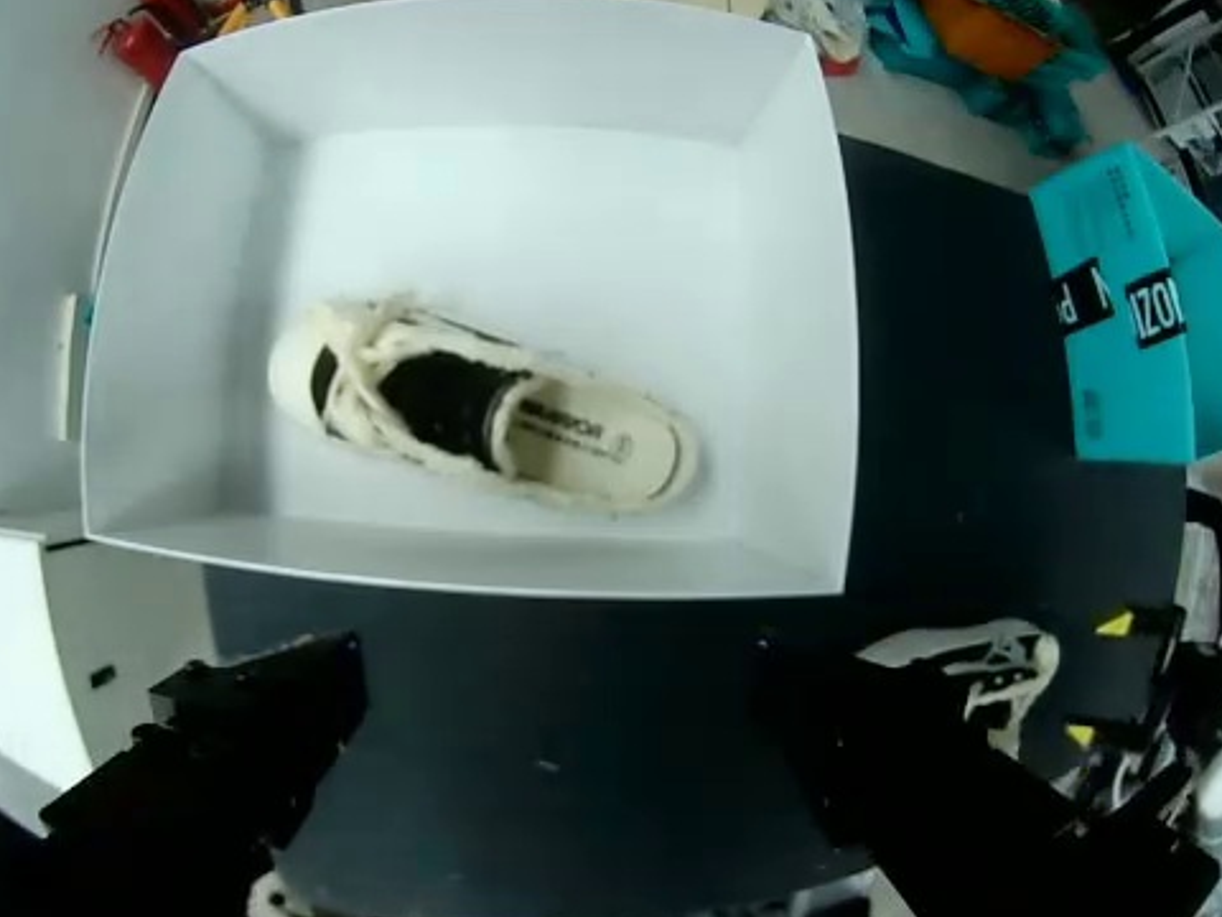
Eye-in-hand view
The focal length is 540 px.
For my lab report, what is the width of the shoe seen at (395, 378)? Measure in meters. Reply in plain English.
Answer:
The real width of the shoe seen at (395, 378) is roughly 0.072 meters.
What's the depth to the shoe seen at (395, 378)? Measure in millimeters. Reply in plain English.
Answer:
The shoe seen at (395, 378) lies at roughly 278 millimeters from the camera.
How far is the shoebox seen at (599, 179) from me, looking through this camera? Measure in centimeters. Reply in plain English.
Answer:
Looking through the camera, the shoebox seen at (599, 179) is about 33.9 centimeters away.
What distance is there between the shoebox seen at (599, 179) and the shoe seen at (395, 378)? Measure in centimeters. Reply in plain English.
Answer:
Between the shoebox seen at (599, 179) and the shoe seen at (395, 378), the distance is 19.9 centimeters.
